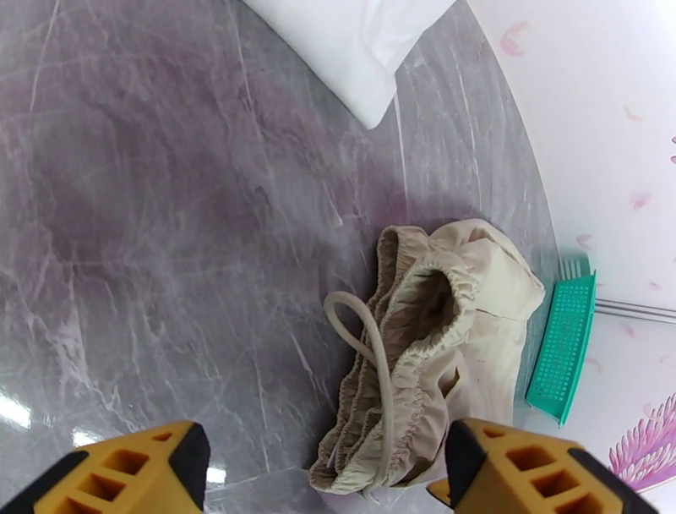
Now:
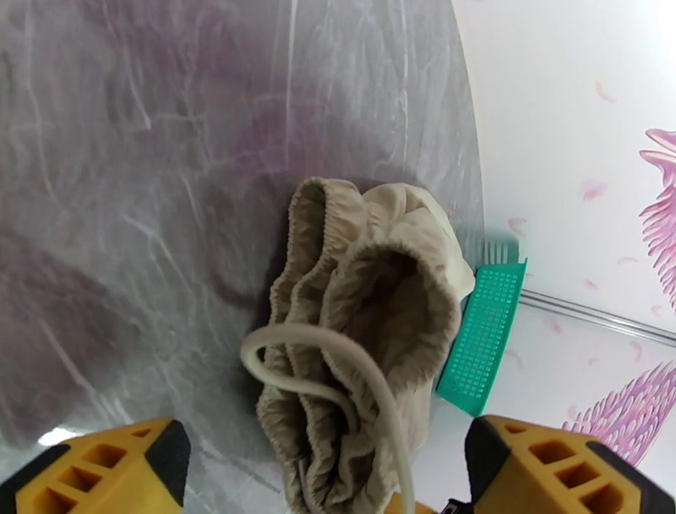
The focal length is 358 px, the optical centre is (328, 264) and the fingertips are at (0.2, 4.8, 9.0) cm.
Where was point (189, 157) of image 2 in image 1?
[362, 237]
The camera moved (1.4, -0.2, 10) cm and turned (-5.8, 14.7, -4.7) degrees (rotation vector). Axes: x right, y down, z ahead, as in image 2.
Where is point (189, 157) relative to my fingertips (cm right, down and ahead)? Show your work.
Match in image 1: (362, 237)
Lens distortion: too large to triangulate
Estimated depth ≈ 10.6 cm
Right of the camera ≈ -4.5 cm
Down from the camera ≈ -3.5 cm
Offset = (right, down, depth) − fingertips = (-4.5, -3.5, 10.6) − (0.2, 4.8, 9.0) = (-4.7, -8.3, 1.6) cm
If I closed now, would that point be between the fingertips? no
